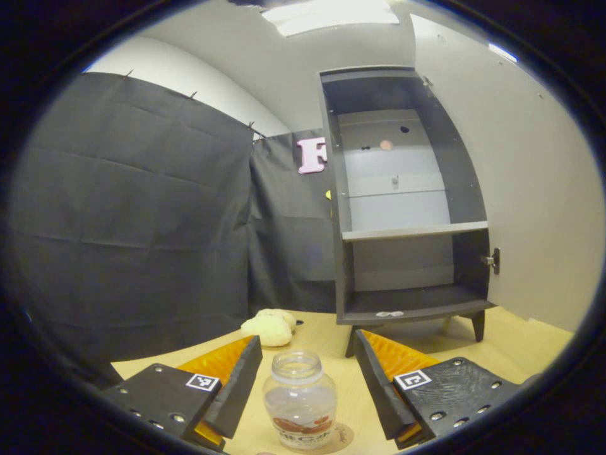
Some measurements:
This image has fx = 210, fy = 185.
**Give the depth of the surface at (x=257, y=170) relative to the camera.**
~49.9 inches.

**If I'm looking through this camera, how far away is the surface at (x=423, y=116)?**
~22.5 inches.

**Measure how far the surface at (x=228, y=212) and the surface at (x=250, y=105) are from each other.**
~69.2 inches.

**Check whether the surface at (x=261, y=145) lies at a greater depth than the surface at (x=292, y=268). (Y/N)**
Y.

**From this vantage point, how far off is the surface at (x=250, y=105)?**
~76.2 inches.

**For the surface at (x=228, y=212) and the surface at (x=149, y=310), which is farther from the camera?**
The surface at (x=228, y=212).

